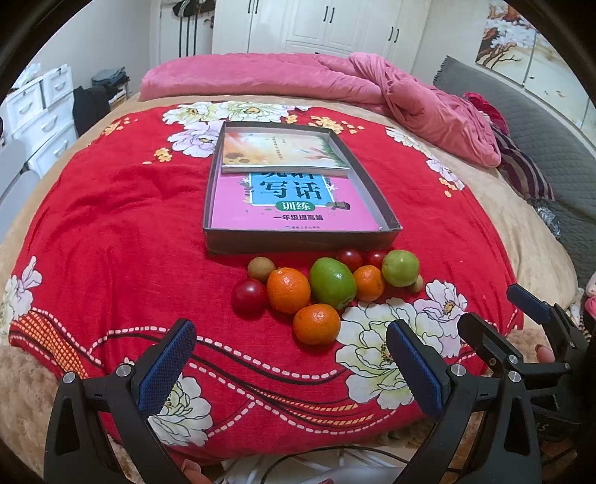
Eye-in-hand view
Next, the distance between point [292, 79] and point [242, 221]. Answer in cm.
About 67.4 centimeters.
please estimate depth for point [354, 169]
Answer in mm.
It's about 360 millimeters away.
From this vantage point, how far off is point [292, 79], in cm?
Somewhere near 62.1 centimeters.
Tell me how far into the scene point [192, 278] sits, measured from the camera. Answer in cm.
Somewhere near 20.9 centimeters.
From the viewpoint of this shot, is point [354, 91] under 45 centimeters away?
no
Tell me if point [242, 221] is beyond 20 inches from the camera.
no
